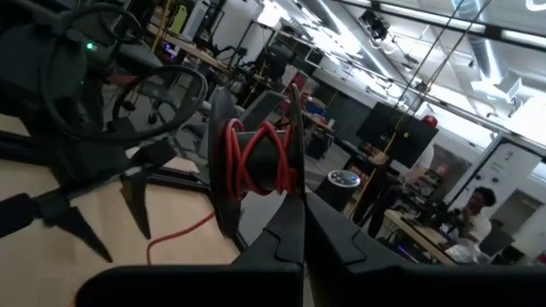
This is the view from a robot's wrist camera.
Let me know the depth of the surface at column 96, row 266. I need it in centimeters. around 45.6 centimeters
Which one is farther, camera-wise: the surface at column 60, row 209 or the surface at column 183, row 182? the surface at column 183, row 182
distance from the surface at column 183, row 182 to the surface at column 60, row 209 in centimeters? around 53.8 centimeters
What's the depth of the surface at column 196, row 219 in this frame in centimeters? around 71.5 centimeters
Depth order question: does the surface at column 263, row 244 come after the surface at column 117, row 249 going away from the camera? nope
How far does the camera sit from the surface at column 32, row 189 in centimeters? around 51.8 centimeters
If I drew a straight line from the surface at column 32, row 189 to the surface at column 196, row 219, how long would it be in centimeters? around 33.2 centimeters
